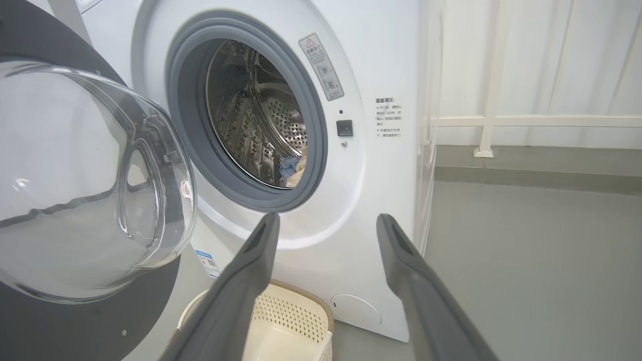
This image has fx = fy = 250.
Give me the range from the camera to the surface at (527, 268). approx. 63.8cm
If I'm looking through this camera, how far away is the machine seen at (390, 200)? approx. 34.6cm
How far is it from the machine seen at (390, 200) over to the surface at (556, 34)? approx. 108.8cm
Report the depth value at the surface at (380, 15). approx. 24.5cm
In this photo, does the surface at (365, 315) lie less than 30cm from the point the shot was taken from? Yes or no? no
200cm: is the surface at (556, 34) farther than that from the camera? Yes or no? no
